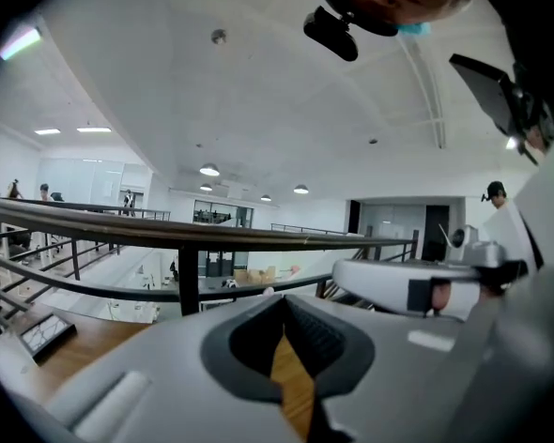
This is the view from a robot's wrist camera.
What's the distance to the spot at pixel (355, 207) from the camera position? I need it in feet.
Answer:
17.1
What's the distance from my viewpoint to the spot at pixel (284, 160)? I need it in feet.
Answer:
16.0
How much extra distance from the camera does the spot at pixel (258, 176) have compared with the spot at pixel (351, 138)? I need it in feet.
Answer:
10.3
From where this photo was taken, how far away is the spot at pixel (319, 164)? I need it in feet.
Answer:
15.8
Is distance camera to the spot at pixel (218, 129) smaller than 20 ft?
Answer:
Yes
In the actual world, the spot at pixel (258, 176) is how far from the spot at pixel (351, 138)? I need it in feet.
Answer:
13.8
